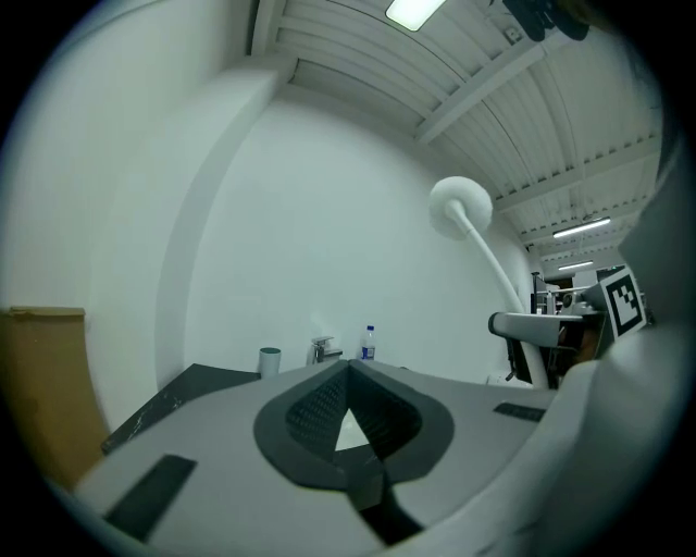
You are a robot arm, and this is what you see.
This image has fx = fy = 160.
Of point [420, 210] and point [302, 276], the lower depth value goes to point [302, 276].
The estimated distance from point [455, 155] to point [302, 276] is 248 cm.
The camera's distance to point [486, 319] comes out to 135 cm.
